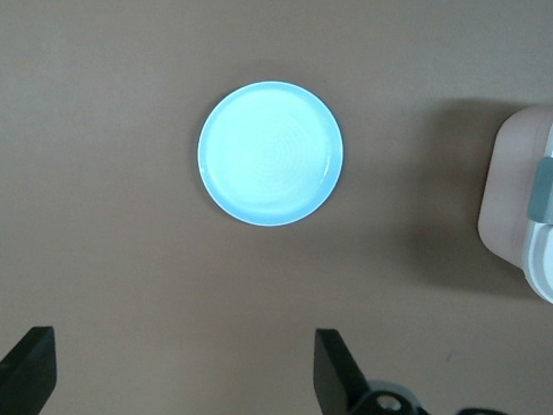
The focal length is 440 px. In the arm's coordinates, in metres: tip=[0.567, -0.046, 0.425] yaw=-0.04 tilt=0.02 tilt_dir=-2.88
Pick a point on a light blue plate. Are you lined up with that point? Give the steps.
Light blue plate: pixel (270, 142)
Spot straight below the gripper: (211, 203)
Offset right in the picture ~ 0.079 m
Offset up in the picture ~ 0.080 m
Picture right, in the arm's axes = (cos(yaw), sin(yaw)) = (cos(-0.04), sin(-0.04)) = (0.999, -0.040)
Picture up, in the arm's axes = (-sin(yaw), cos(yaw)) = (0.040, 0.999)
Move = offset right * picture right + offset up * picture up = 0.079 * (0.999, -0.040) + 0.080 * (0.040, 0.999) = (0.082, 0.077) m
Goal = tip + move = (0.567, -0.046) + (0.082, 0.077) = (0.649, 0.031) m
Distance to move = sqrt(0.082**2 + 0.077**2) = 0.112 m
Lined up (within 0.02 m)? 0.112 >= 0.02, so no
